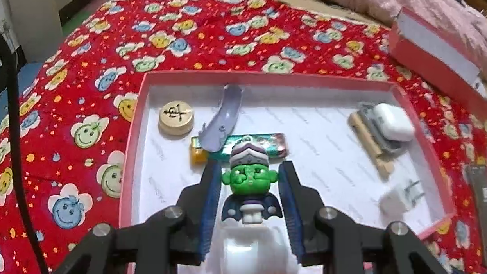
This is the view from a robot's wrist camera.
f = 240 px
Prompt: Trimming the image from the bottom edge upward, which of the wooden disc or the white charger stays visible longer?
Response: the wooden disc

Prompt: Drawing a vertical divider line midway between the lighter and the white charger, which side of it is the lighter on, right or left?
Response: left

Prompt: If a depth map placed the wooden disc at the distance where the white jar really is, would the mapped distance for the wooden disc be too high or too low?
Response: too low

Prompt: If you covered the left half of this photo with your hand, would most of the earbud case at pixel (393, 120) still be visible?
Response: yes

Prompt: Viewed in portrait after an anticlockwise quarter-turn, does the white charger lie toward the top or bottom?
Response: top

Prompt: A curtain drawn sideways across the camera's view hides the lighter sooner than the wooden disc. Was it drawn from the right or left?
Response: right

